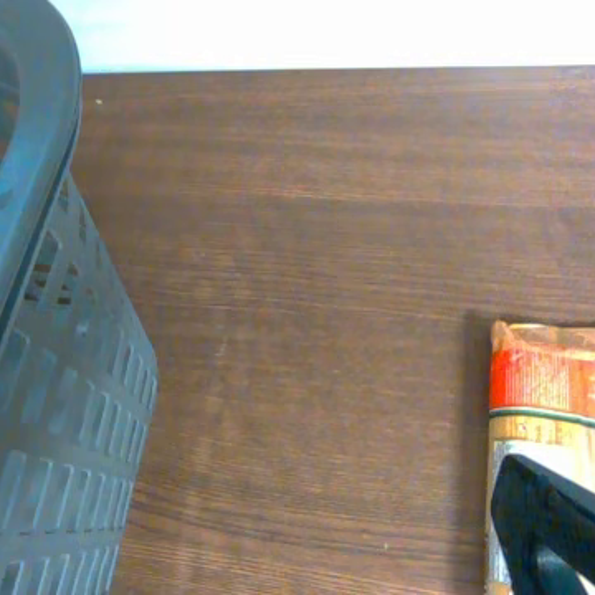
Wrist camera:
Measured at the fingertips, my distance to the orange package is 32.0 cm.
